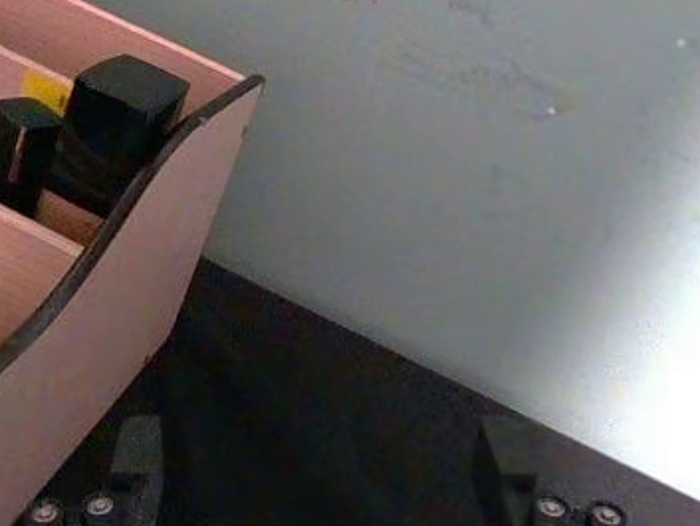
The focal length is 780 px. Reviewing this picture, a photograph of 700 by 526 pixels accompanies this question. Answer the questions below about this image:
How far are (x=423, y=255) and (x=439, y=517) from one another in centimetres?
13.9

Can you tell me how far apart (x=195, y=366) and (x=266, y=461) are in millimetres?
59

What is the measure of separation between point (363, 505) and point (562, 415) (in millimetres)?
164

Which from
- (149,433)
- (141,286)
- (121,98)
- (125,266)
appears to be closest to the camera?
(149,433)

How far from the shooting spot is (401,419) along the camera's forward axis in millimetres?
397

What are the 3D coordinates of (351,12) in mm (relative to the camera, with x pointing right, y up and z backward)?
(1, 125, -384)

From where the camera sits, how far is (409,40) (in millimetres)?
385

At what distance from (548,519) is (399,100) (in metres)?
0.287

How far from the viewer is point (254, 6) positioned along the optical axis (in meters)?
0.391

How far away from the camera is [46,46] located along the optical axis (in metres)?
0.319

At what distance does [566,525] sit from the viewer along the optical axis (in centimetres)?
14.1

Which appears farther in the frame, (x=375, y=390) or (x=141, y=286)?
(x=375, y=390)

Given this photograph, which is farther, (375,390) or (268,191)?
(268,191)

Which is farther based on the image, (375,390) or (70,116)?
(375,390)

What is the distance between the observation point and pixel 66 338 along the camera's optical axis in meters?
0.224

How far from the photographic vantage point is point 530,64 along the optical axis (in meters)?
0.379

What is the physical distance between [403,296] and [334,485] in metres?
0.134

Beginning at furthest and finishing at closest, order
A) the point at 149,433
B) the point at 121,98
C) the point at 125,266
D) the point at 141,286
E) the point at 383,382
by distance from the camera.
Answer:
the point at 383,382 → the point at 141,286 → the point at 125,266 → the point at 121,98 → the point at 149,433

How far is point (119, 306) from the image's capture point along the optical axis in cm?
26.4

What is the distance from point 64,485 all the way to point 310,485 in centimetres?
10.2

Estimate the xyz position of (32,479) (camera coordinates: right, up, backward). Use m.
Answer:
(-0.107, -0.073, -0.262)

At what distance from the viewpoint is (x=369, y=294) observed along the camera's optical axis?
1.478 feet

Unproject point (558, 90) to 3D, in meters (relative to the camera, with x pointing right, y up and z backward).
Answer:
(0.100, 0.084, -0.382)
